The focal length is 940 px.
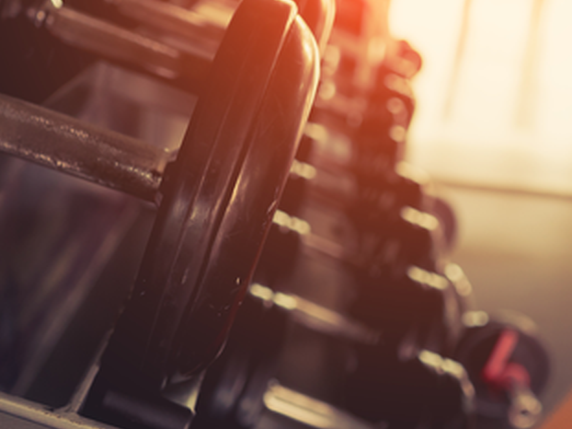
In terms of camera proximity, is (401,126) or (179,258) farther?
(401,126)

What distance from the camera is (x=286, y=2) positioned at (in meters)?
0.63

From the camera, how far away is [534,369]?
2.13 metres

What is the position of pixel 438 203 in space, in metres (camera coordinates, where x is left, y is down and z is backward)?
(-0.43, -0.03, -2.58)

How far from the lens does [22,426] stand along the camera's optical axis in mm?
630

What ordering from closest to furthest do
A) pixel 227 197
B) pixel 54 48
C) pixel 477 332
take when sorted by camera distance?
pixel 227 197
pixel 54 48
pixel 477 332

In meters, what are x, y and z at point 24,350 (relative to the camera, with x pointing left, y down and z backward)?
(0.48, 0.25, -1.77)

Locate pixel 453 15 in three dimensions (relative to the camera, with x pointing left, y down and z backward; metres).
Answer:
(-1.15, -1.36, -6.32)

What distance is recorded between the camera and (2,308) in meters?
1.69

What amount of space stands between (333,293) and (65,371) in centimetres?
100

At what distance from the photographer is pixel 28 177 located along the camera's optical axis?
5.37ft

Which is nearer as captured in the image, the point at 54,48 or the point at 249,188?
the point at 249,188

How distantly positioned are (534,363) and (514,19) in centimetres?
512

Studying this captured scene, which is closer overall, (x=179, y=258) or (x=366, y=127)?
(x=179, y=258)

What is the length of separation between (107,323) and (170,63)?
3.28ft

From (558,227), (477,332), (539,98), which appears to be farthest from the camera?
(539,98)

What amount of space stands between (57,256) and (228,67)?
1.51m

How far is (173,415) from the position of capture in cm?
66

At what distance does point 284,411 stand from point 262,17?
70 centimetres

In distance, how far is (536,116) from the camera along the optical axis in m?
4.30

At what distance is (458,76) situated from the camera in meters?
4.68

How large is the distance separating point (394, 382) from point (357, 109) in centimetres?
75

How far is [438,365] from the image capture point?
1.34 metres
